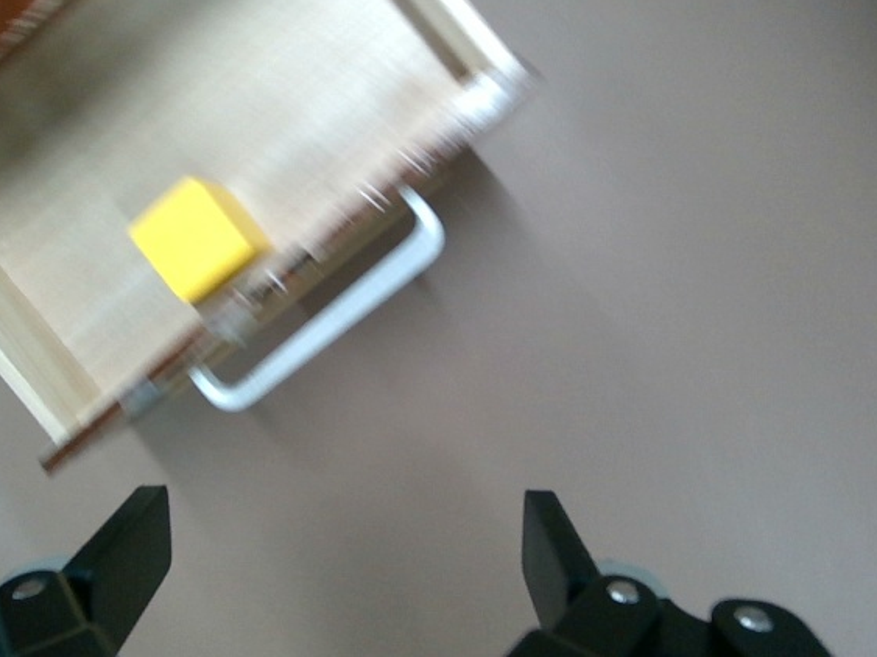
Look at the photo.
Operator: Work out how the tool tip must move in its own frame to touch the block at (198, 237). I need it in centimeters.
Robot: left 8.8, up 6.7, forward 16.0
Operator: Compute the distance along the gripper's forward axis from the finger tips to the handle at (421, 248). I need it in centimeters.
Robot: 17.2
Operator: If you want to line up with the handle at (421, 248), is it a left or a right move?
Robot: right
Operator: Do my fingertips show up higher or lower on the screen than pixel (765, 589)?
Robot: higher
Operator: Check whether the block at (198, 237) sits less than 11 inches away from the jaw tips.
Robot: yes
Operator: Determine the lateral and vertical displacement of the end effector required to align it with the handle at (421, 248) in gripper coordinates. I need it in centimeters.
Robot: right 2.8, up 6.1
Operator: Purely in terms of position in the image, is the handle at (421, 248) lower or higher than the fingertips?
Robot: higher
